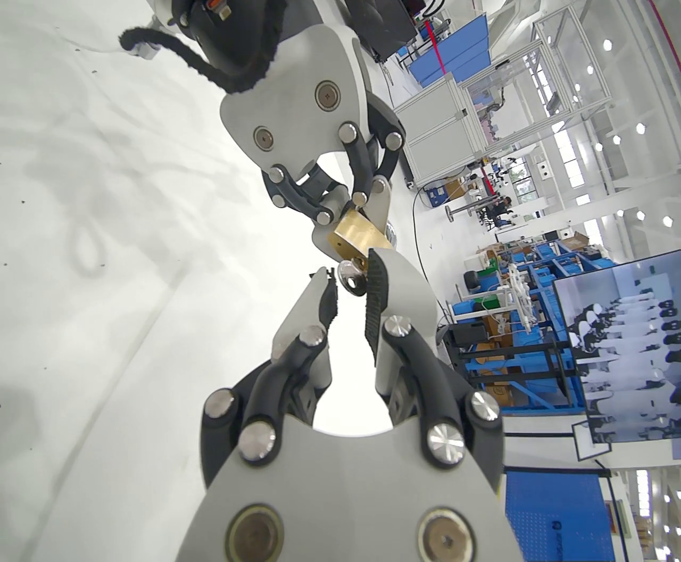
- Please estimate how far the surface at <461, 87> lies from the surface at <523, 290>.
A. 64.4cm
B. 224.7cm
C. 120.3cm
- B. 224.7cm
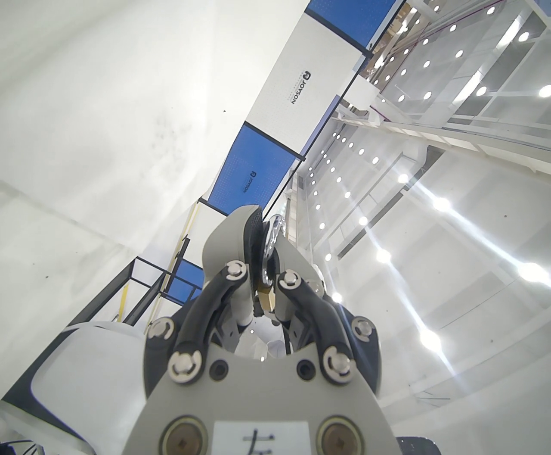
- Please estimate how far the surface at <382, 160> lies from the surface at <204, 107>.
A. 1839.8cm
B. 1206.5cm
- B. 1206.5cm
